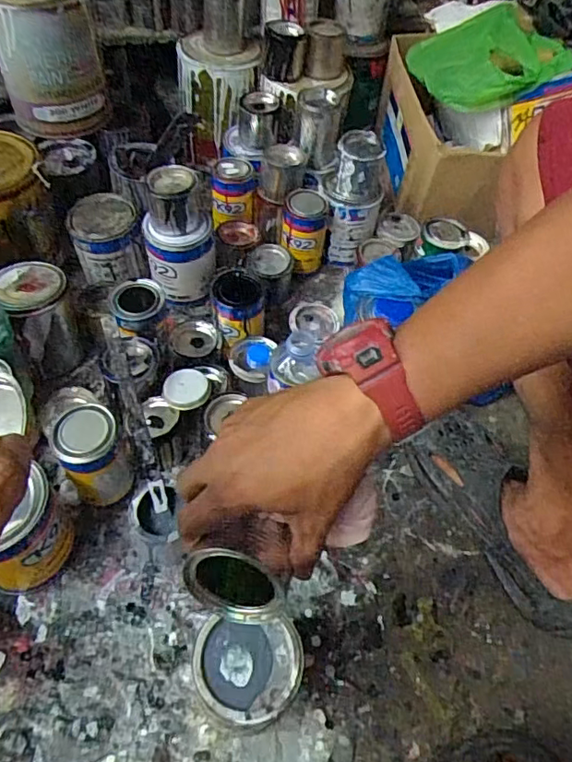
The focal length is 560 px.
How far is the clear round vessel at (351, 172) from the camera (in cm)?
89.3
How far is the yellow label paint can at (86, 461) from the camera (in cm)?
65.0
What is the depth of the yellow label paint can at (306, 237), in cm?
92.0
